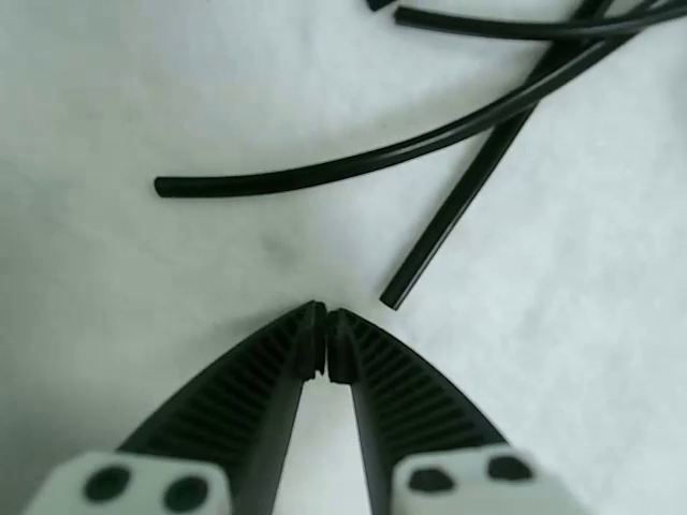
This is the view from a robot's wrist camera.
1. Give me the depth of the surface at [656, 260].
Depth: 140 millimetres.
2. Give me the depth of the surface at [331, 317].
Depth: 133 millimetres.
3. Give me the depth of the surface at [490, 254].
Depth: 139 millimetres.
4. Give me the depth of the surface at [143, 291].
Depth: 135 millimetres.
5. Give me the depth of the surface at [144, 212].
Depth: 128 millimetres.
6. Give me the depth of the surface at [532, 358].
Depth: 149 millimetres.
